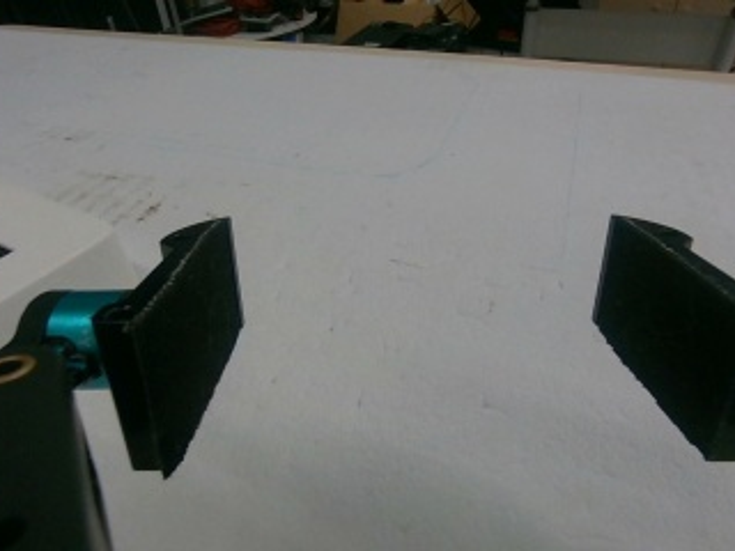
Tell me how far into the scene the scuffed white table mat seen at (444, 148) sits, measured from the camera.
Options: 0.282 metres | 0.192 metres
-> 0.282 metres
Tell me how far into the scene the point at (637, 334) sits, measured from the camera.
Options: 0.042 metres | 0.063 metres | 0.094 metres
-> 0.094 metres
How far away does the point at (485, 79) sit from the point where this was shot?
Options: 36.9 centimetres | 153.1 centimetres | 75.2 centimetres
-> 36.9 centimetres
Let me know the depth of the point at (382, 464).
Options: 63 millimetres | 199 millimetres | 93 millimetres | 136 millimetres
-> 136 millimetres
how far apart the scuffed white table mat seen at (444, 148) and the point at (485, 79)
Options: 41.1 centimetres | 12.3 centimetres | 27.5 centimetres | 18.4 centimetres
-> 12.3 centimetres
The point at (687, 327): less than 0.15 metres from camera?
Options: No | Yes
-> Yes
